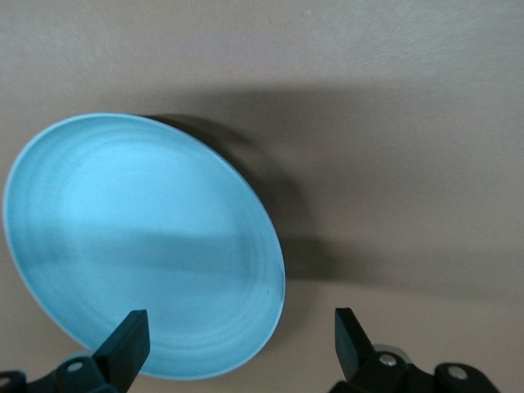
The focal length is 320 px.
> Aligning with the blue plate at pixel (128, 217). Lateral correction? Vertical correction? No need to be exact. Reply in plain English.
In its own frame, the gripper should go toward the blue plate at pixel (128, 217) by 9 centimetres to the left and 4 centimetres up.
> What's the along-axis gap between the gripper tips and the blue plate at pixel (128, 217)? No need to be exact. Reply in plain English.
Measured along the approach axis, the fingertips are short of the blue plate at pixel (128, 217) by 7 centimetres.
